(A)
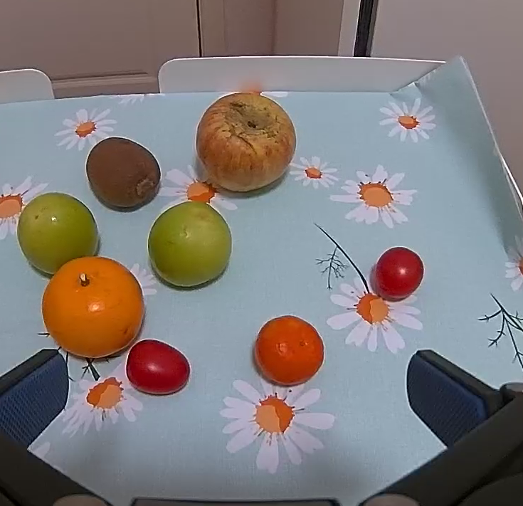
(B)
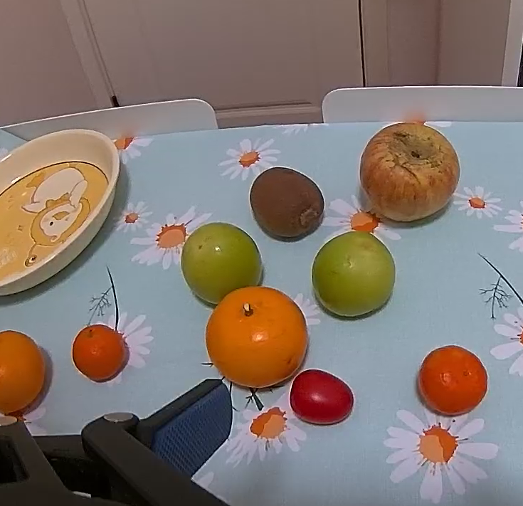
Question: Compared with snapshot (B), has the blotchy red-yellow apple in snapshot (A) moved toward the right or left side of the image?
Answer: left

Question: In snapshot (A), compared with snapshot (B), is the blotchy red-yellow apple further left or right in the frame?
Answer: left

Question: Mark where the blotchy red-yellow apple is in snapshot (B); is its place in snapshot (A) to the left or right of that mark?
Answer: left

